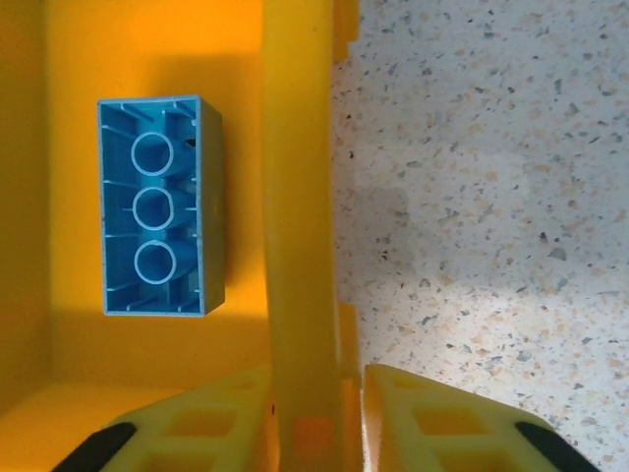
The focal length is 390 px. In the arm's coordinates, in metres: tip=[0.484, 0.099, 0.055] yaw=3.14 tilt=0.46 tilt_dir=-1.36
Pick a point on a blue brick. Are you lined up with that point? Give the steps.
Blue brick: pixel (152, 219)
Where the gripper would land: (333, 338)
Gap right in the picture ≈ -0.055 m
Gap up in the picture ≈ 0.041 m
Picture right, in the arm's axes = (cos(yaw), sin(yaw)) = (cos(3.14), sin(3.14)) = (-1.000, 0.002)
Picture up, in the arm's axes = (-sin(yaw), cos(yaw)) = (-0.002, -1.000)
Move = gap right × picture right + gap up × picture up = -0.055 × (-1.000, 0.002) + 0.041 × (-0.002, -1.000) = (0.055, -0.041) m
New position = tip + move = (0.484, 0.099) + (0.055, -0.041) = (0.539, 0.058) m
Distance to move = √(0.055² + (-0.041)²) = 0.069 m
Lined up (within 0.02 m)? 0.069 ≥ 0.02, so no
